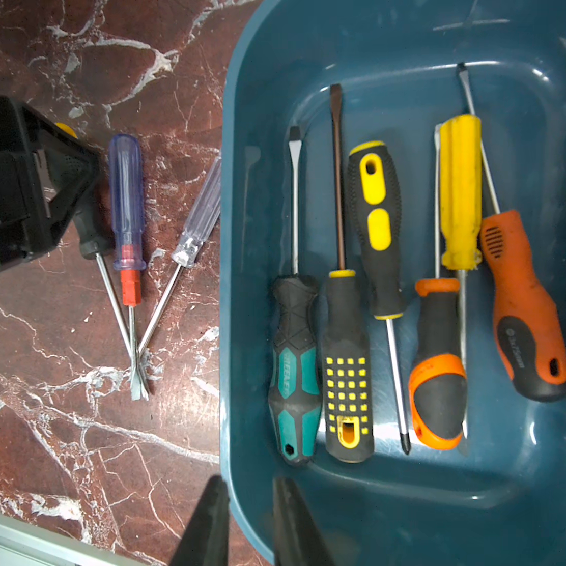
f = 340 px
Fingertips to the screwdriver at 345,346: how far?
A. 0.102m
B. 0.063m
C. 0.024m
D. 0.039m
A
Determine whether the teal storage box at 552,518 is positioned to the right of the gripper in the frame.
A. Yes
B. No
A
What is the remaining forward travel for the fingers to reach the teal storage box?
A. 0.027m
B. 0.037m
B
